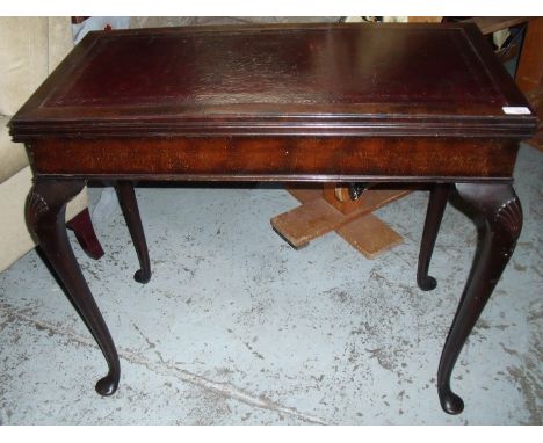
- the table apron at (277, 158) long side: 0.88 meters.
